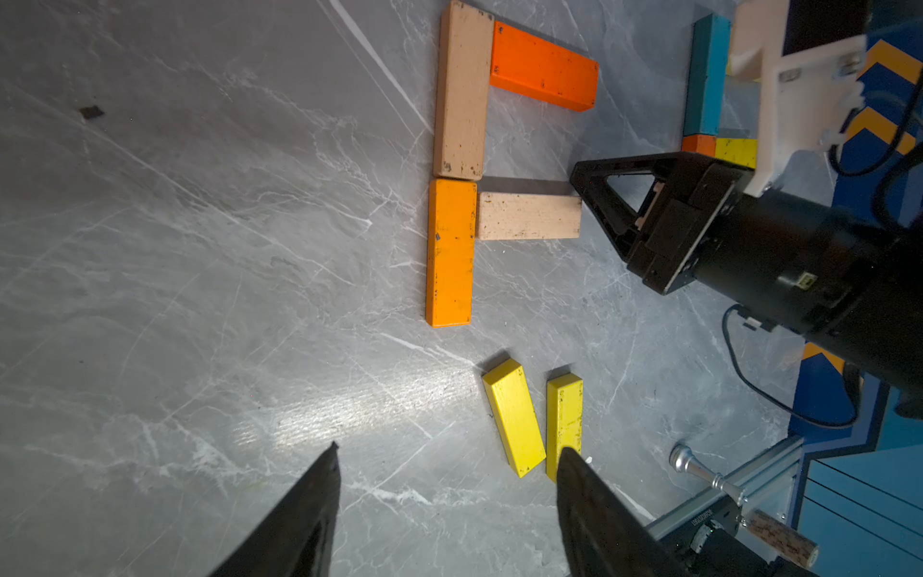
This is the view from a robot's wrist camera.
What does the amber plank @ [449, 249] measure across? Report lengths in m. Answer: 0.031
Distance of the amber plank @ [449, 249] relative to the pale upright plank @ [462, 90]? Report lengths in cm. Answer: 8.8
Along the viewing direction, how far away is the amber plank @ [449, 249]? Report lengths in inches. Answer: 8.0
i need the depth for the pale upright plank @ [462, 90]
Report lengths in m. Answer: 0.191
